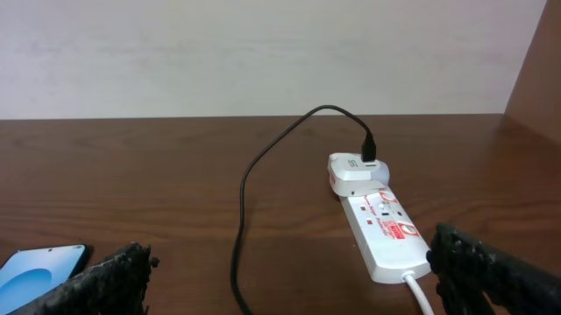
- wrist-cam gripper alignment to the phone: left by 0.233 m and down by 0.141 m
